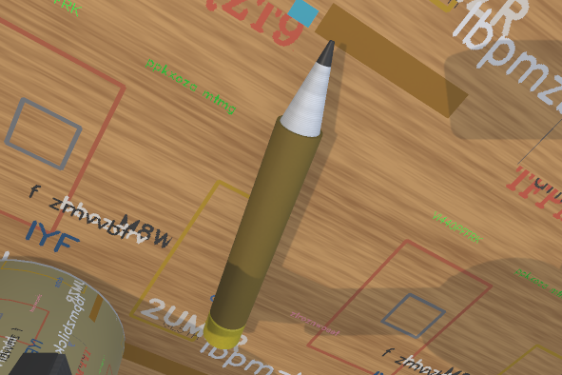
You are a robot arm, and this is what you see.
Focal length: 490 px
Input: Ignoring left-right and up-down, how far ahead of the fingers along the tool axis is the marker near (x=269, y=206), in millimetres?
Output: roughly 57 millimetres
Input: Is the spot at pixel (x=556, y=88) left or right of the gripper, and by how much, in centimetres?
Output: 7.8 centimetres right
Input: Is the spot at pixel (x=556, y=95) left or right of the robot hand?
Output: right
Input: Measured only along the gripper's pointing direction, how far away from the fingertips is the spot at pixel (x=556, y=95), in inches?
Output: roughly 2.9 inches
